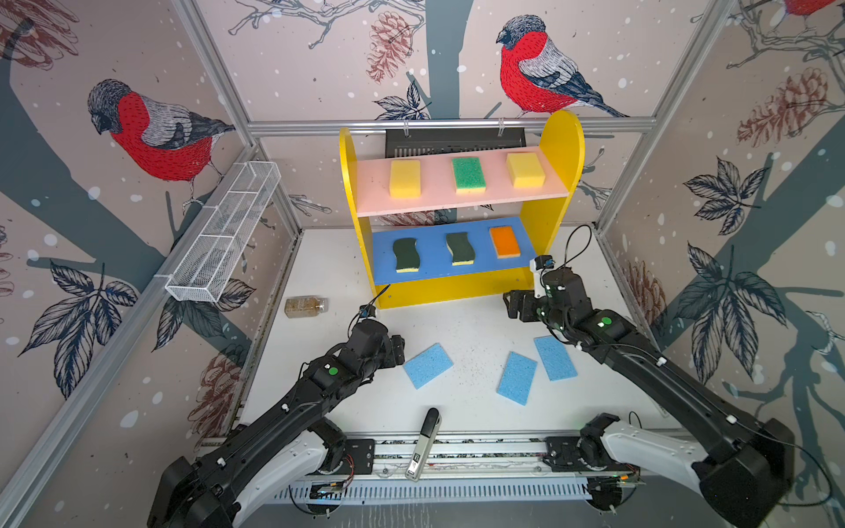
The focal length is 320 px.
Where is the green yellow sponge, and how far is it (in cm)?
(469, 179), 73.9 cm
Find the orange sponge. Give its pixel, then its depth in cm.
(506, 245), 96.7 cm
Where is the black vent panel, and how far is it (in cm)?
(399, 143), 95.6 cm
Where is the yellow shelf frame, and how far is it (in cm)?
(568, 149), 68.5 cm
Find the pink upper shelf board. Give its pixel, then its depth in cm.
(437, 183), 75.8 cm
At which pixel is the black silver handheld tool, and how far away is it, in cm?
(430, 428), 74.5 cm
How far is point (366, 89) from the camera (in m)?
0.893
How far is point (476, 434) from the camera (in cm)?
79.2
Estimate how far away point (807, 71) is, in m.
0.558
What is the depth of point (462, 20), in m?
0.781
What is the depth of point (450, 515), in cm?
68.2
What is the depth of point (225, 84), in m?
0.838
